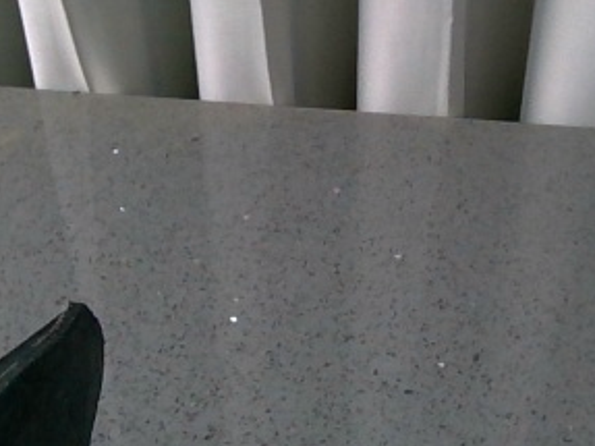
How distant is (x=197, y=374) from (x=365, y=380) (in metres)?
0.086

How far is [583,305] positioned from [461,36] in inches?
9.43

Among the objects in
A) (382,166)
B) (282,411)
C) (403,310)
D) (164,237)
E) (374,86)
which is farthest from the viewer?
(374,86)

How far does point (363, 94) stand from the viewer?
670 mm

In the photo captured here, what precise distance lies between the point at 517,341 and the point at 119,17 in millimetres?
408

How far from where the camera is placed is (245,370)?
436 millimetres

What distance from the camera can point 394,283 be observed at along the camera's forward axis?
0.488m

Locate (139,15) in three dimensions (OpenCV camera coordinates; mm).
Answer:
(-128, -170, 674)

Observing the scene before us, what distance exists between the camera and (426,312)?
0.467 meters

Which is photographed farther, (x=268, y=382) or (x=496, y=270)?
(x=496, y=270)

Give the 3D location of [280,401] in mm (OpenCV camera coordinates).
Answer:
(-7, 87, 418)

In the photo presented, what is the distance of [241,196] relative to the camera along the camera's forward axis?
56.8 centimetres

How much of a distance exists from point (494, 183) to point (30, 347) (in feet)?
1.683

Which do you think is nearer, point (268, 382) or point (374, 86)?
point (268, 382)

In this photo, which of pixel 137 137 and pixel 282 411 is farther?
pixel 137 137

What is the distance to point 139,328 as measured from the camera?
46.3cm

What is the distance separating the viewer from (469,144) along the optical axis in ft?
2.030

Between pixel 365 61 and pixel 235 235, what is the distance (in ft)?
0.662

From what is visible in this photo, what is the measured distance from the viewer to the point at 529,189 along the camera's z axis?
1.859 feet

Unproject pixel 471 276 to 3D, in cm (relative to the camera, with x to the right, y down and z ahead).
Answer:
(10.4, 3.2, 49.2)

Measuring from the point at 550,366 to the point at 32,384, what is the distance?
385 millimetres

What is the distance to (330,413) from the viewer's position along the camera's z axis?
41.0 cm

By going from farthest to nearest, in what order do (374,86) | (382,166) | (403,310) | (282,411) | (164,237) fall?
(374,86) > (382,166) > (164,237) > (403,310) > (282,411)
